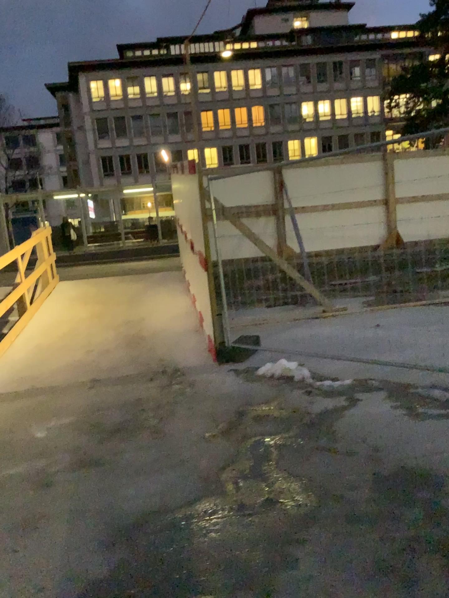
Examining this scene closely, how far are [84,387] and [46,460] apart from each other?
4.90 ft

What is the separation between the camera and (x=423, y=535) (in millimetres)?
2225

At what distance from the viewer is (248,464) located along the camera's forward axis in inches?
120

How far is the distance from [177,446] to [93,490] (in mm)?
682

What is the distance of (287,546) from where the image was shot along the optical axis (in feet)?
7.42

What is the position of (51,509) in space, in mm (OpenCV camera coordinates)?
(-958, 1209, 2758)

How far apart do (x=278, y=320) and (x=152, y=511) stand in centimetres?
266

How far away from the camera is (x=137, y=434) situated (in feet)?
12.0

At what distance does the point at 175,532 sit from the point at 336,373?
8.03 ft

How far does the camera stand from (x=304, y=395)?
4.13m

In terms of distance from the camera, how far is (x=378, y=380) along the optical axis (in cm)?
423

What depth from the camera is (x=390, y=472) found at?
2.79m

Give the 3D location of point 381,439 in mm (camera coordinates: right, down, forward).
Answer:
(1016, 946, 3188)

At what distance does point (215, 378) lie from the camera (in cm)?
475

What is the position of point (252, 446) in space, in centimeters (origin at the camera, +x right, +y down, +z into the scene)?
(19, 103, 331)

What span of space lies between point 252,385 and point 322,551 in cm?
232

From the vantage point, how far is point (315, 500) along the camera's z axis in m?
2.60
